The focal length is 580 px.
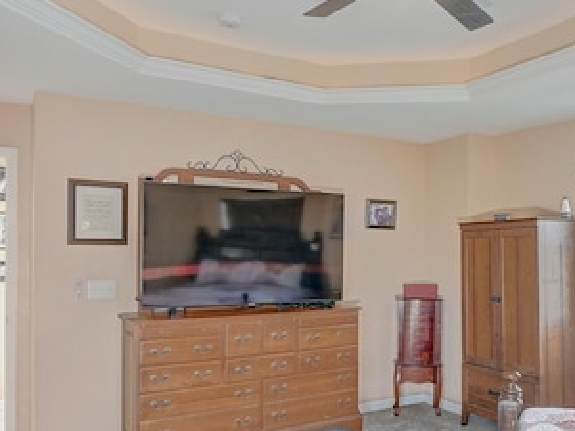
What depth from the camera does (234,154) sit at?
15.6 ft

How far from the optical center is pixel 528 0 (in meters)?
2.95

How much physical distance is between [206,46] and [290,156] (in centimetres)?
125

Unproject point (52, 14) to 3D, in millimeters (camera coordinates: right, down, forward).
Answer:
(-1046, -931, 3060)

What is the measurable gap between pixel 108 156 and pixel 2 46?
1.15m

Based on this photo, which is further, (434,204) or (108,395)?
(434,204)

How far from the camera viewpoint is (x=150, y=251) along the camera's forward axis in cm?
424

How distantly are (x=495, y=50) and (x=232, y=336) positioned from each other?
2610 millimetres

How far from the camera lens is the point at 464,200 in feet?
16.1

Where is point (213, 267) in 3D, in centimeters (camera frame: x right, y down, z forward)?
(-49, 38, 436)

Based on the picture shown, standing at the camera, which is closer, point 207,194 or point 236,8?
point 236,8

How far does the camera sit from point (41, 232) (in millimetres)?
4228

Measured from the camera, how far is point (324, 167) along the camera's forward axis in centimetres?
504

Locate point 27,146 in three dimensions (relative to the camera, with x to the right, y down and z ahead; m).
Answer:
(-1.75, -0.47, 4.61)

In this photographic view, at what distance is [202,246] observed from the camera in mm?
4342

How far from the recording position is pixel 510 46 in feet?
11.6

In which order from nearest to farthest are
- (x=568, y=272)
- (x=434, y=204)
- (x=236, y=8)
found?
(x=236, y=8) < (x=568, y=272) < (x=434, y=204)

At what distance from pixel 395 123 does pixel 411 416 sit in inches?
98.4

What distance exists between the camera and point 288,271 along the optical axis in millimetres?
4561

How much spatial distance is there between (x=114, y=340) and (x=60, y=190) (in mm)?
1074

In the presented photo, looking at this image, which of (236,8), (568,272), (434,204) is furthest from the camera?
(434,204)

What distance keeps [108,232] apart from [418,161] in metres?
2.73
